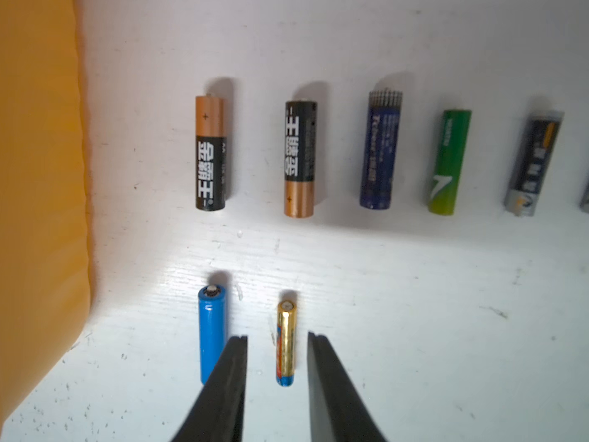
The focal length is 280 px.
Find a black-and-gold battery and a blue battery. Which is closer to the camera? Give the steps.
Black-and-gold battery: pixel (299, 111), depth ≈ 11.5 cm
Blue battery: pixel (213, 292), depth ≈ 14.0 cm
Comparison: 11.5 < 14.0
Closer to the camera: black-and-gold battery
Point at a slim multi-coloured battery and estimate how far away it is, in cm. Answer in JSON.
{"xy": [454, 117], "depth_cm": 11.5}
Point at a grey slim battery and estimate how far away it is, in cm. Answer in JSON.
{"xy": [543, 126], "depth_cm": 11.3}
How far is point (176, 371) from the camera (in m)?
0.161
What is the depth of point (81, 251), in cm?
13.8
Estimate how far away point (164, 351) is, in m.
0.159
